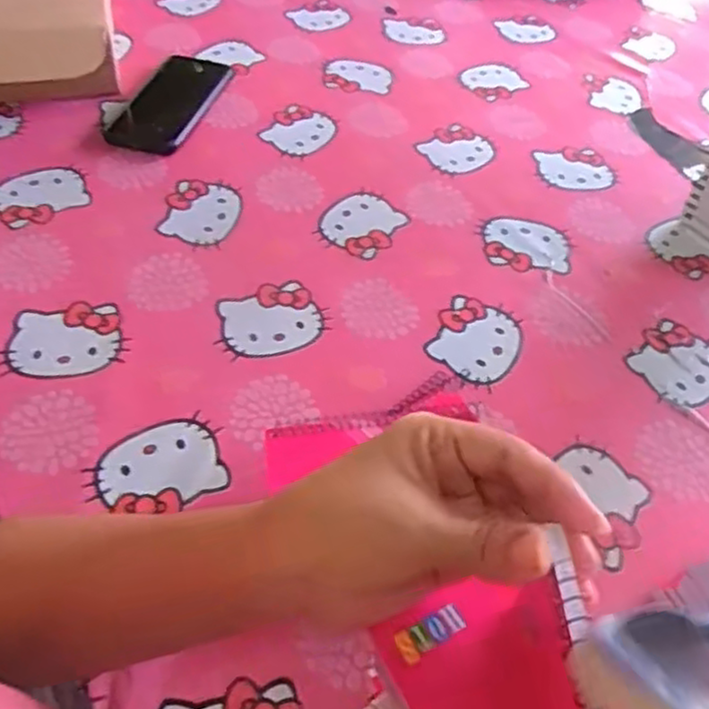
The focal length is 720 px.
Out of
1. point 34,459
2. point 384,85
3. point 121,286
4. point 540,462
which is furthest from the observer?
point 384,85

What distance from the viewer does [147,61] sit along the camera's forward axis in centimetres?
82.2

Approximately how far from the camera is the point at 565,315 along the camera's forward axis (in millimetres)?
598

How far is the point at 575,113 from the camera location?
0.799m

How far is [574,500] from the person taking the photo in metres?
0.248

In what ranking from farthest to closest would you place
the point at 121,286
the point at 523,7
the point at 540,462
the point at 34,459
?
the point at 523,7 > the point at 121,286 > the point at 34,459 > the point at 540,462

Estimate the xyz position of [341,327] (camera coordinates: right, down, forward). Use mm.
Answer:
(-10, -22, 582)

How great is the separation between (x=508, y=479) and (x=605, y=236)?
0.480m

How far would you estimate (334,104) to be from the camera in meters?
0.782

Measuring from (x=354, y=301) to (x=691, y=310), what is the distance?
0.296 metres

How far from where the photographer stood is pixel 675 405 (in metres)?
0.546

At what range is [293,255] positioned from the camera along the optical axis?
62.6 centimetres

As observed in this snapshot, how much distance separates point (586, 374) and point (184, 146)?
449mm

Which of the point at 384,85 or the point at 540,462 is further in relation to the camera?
the point at 384,85

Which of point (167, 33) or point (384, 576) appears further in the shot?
point (167, 33)

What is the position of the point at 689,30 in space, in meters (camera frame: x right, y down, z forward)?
(0.479, -0.464, 0.965)

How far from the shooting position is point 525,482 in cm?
25.9

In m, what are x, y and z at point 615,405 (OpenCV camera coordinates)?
(0.202, 0.039, 0.544)

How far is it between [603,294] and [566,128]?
253mm

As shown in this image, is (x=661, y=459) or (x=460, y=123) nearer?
(x=661, y=459)

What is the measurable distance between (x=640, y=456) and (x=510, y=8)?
70.6 centimetres

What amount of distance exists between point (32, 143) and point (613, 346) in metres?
0.586

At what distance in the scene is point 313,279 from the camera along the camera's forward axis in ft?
2.002
